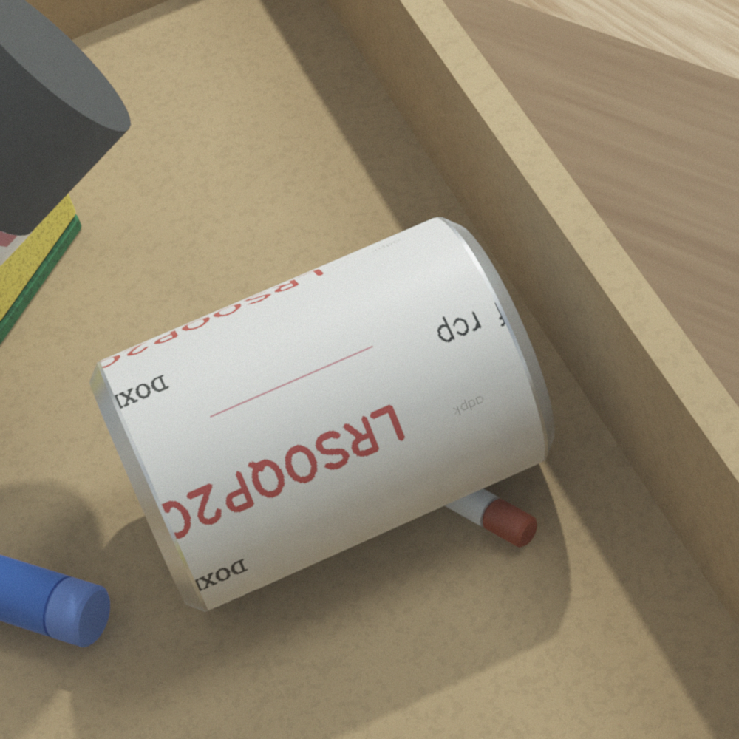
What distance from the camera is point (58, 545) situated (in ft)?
1.887

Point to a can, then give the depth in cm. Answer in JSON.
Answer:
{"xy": [326, 411], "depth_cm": 50.4}

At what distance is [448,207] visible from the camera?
0.635 meters

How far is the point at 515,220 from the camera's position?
0.568m

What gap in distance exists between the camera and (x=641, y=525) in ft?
1.781

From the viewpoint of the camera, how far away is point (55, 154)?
51.0 cm

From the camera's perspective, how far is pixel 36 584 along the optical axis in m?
0.545

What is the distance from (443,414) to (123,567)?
0.115 metres

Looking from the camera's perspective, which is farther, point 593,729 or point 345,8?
point 345,8

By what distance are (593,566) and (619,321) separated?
7.5 cm

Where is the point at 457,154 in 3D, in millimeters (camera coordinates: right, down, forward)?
(27, -67, 605)

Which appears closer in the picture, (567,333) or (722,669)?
(722,669)

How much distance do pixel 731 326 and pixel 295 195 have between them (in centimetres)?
15.5

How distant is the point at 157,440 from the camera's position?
500mm

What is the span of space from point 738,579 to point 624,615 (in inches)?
1.60

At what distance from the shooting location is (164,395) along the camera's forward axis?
0.506 metres

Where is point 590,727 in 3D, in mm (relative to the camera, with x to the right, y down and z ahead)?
(57, 92, 506)

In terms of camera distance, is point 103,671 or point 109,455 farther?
point 109,455
